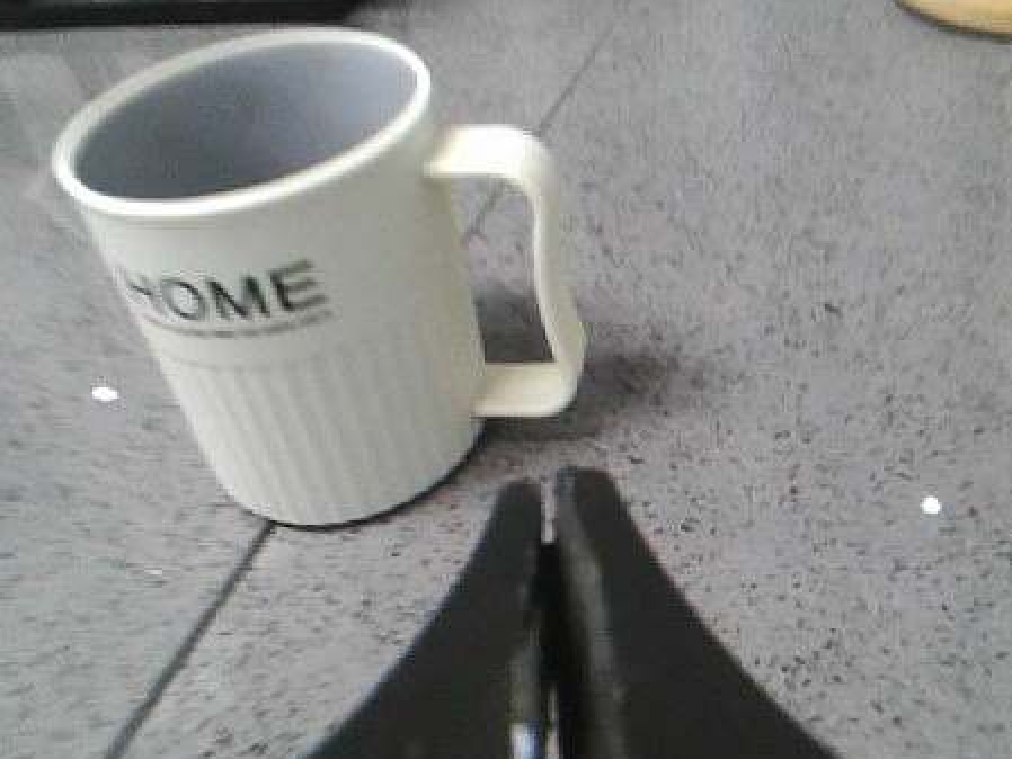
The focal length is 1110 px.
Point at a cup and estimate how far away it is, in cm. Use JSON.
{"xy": [255, 219], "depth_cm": 21.1}
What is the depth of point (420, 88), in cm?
23.5
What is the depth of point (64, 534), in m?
0.284
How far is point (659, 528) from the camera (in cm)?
25.7
